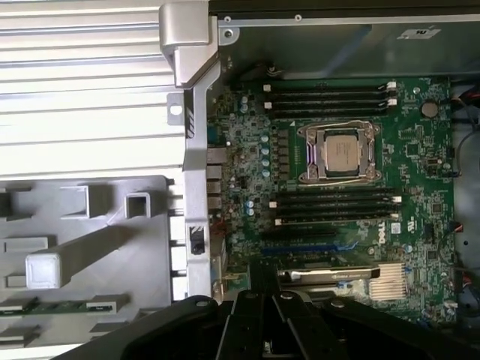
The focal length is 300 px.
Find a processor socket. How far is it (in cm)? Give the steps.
Position in the image: (340, 148)
Opposite edges: (307, 154), (373, 152)
Span in pixels = √((373 - 307)² + (154 - 152)²) = 66 px
Physical span ≈ 8.1 cm
Distance = focal length × physical span / span in pixels = 300 × 8.1 / 66 = 36.8 cm
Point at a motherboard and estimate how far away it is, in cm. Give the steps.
Position in the image: (331, 174)
Opposite edges: (330, 80), (332, 291)
Span in pixels = √((332 - 330)² + (291 - 80)²) = 211 px
Physical span ≈ 25.7 cm
Distance = focal length × physical span / span in pixels = 300 × 25.7 / 211 = 36.5 cm
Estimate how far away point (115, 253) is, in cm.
37.3
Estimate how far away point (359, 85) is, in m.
0.36
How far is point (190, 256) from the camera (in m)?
0.21
